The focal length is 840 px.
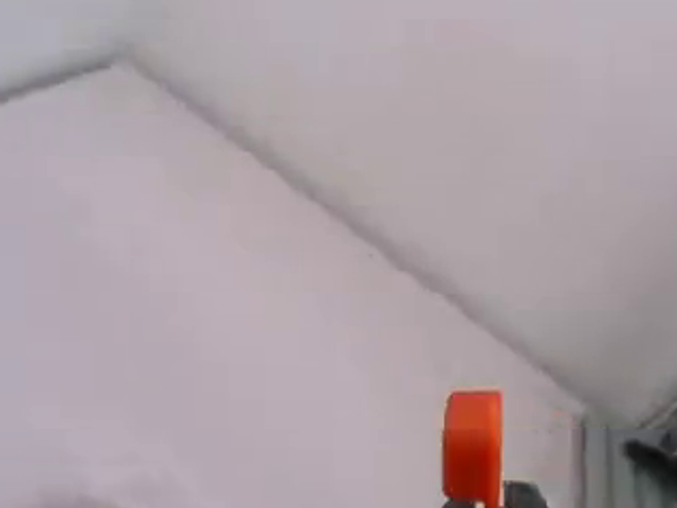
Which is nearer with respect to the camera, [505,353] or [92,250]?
[92,250]

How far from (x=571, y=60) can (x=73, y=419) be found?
60.9 centimetres

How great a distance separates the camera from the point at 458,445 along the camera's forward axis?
87 millimetres

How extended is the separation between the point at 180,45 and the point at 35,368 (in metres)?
0.519

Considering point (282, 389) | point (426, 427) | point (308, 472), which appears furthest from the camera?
point (426, 427)

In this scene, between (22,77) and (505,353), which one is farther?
(505,353)

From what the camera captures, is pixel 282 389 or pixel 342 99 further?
pixel 342 99

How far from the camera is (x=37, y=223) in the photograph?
0.714 metres

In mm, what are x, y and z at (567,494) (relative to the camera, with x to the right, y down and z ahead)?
(237, 251, 846)

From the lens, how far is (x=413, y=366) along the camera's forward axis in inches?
34.28

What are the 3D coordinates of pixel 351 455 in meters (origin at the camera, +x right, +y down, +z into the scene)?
(0.013, 0.168, 0.710)

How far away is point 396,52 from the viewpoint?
3.079 ft

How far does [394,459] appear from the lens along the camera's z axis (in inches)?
28.95

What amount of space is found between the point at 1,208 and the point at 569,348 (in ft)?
2.087

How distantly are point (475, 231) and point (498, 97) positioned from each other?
16.4 centimetres

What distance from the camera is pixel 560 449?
0.908 m

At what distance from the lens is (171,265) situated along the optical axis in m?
0.770

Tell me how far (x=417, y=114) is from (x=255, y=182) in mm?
199

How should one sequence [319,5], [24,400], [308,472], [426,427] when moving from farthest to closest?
1. [319,5]
2. [426,427]
3. [308,472]
4. [24,400]

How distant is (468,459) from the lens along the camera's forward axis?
0.286ft

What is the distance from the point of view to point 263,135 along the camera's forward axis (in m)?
1.022

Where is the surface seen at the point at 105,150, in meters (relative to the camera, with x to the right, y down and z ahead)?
(-0.218, -0.100, 0.847)

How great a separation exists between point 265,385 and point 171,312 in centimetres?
9.8
